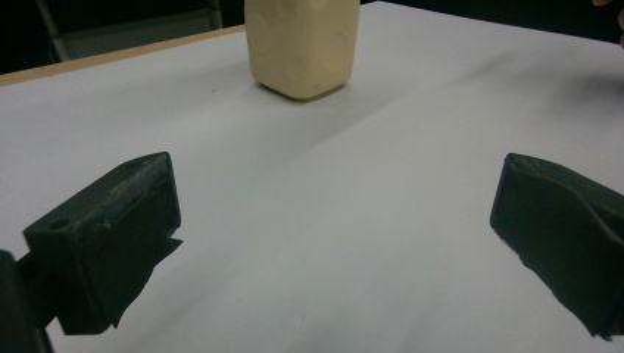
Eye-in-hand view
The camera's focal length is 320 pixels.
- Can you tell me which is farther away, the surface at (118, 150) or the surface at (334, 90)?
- The surface at (334, 90).
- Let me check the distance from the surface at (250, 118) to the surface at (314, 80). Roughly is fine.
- Somewhere around 64mm.
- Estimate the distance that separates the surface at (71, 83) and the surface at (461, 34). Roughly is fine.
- approx 513mm
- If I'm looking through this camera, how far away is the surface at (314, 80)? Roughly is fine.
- Estimated at 279mm.
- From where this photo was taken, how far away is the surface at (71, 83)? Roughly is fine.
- 316mm from the camera.
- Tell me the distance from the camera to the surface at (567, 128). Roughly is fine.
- Somewhere near 278mm.
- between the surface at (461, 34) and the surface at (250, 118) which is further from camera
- The surface at (461, 34) is further.
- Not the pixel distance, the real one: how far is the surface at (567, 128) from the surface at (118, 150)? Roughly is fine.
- About 367mm, straight-line.
